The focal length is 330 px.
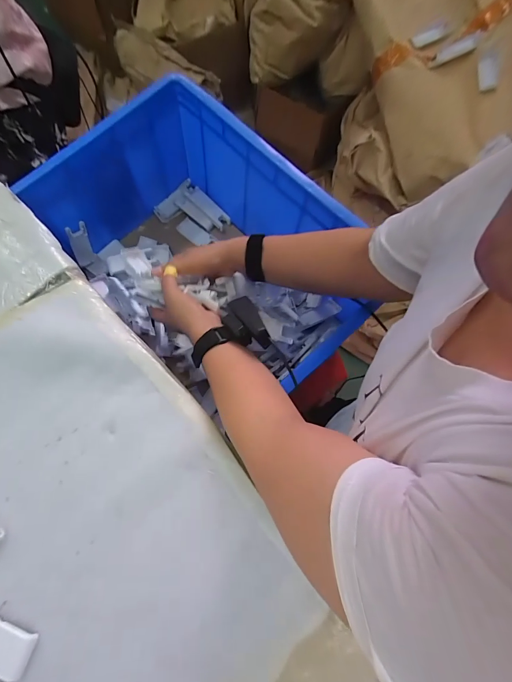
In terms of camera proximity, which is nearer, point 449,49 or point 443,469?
point 443,469

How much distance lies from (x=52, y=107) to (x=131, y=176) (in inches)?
10.65

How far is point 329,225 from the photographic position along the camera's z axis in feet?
1.799

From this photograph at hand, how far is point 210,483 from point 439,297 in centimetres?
27.3

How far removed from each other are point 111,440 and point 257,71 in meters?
1.305

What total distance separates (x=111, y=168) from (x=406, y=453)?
661mm

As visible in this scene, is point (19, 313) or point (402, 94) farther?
point (402, 94)

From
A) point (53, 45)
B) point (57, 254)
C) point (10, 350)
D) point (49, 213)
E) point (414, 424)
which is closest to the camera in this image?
point (414, 424)

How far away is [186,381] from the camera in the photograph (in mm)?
650

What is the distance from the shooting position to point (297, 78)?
1169 mm

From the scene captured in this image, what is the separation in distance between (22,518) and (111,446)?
11.6 centimetres

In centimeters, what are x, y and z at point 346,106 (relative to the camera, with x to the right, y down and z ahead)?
(26.3, -71.9, 117.0)

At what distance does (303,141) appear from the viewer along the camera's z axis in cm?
118.4

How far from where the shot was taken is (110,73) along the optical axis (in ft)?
4.380

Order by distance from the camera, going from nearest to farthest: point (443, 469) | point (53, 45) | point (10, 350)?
point (443, 469) → point (10, 350) → point (53, 45)

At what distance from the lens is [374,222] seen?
118.3 centimetres

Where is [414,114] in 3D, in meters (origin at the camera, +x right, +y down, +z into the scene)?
(0.371, -0.542, 0.934)

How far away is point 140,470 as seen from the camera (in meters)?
0.339

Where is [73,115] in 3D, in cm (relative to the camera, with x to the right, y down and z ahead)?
(-43.2, -51.5, 77.8)

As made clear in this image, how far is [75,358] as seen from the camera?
0.366 metres

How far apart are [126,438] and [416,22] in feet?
3.963

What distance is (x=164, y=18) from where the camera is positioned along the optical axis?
1.151 meters

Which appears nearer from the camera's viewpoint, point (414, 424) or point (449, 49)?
point (414, 424)
